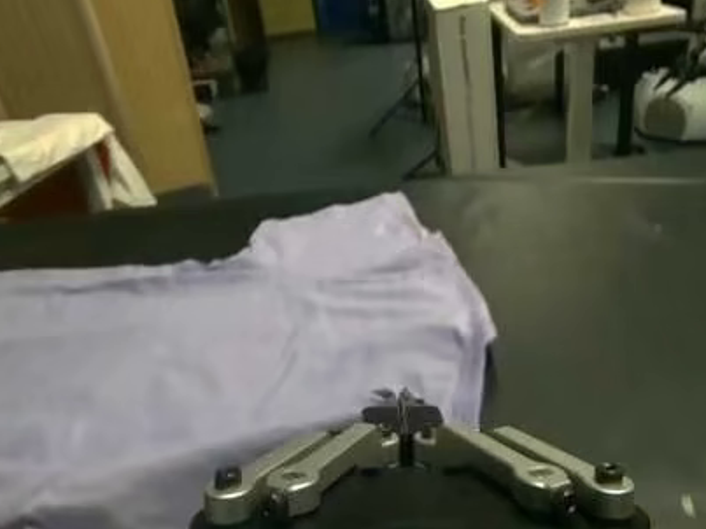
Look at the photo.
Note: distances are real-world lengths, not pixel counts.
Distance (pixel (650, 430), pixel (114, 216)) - 605 mm
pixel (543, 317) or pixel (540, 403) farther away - Pixel (543, 317)
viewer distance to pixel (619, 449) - 289 mm
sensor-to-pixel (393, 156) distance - 3041 mm
